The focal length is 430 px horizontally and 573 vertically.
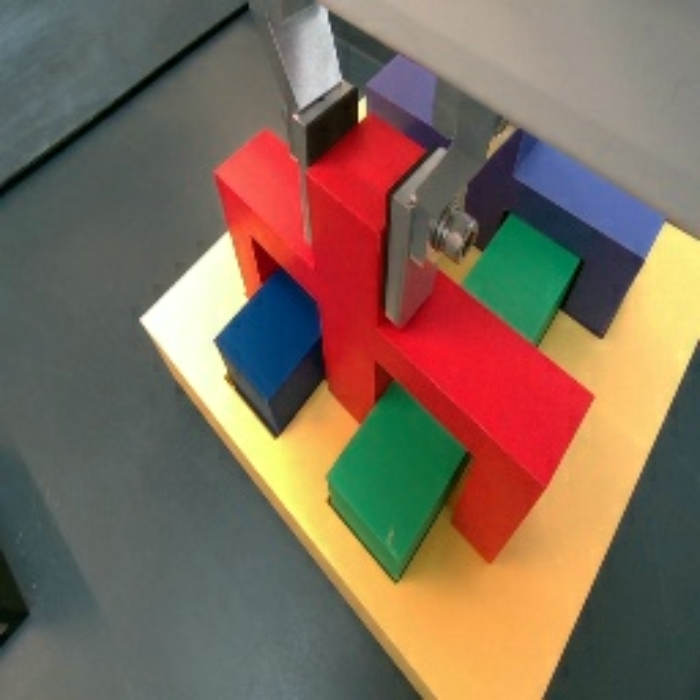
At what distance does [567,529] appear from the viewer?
0.587 feet

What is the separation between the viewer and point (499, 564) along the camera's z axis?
175 mm

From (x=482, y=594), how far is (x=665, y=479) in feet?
0.471

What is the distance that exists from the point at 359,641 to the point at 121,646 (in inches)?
4.89

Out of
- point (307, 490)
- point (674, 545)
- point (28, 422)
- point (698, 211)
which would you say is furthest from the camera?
point (28, 422)

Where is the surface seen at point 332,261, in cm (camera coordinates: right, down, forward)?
(-0.3, -2.2, 14.4)

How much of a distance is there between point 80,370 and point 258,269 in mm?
169

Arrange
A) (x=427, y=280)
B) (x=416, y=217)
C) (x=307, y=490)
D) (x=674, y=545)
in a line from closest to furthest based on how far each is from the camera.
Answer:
1. (x=416, y=217)
2. (x=427, y=280)
3. (x=307, y=490)
4. (x=674, y=545)

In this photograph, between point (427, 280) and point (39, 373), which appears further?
point (39, 373)

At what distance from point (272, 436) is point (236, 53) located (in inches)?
13.89

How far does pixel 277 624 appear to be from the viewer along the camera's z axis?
8.69 inches

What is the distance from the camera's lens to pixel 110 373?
0.288m

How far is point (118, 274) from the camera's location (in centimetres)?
32.3

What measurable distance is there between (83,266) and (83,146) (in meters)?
0.115

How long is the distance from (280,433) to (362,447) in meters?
0.050

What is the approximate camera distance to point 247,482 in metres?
0.253

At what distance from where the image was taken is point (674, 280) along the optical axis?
0.739 feet

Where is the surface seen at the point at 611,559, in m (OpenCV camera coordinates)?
(0.142, 0.083, 0.223)

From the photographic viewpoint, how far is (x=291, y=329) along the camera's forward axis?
19.5 centimetres

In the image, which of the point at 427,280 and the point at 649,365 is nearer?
the point at 427,280

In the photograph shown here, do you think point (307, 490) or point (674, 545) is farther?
point (674, 545)

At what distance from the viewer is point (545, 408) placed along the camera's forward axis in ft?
0.425

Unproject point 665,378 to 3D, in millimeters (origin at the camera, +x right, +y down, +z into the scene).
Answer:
(156, 11, 203)
